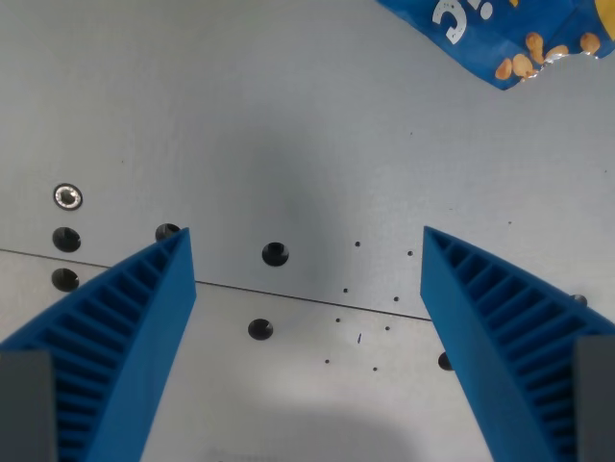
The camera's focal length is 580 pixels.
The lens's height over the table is 34.4 cm.
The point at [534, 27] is 2.9 cm above the table.
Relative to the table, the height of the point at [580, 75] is 0.0 cm.
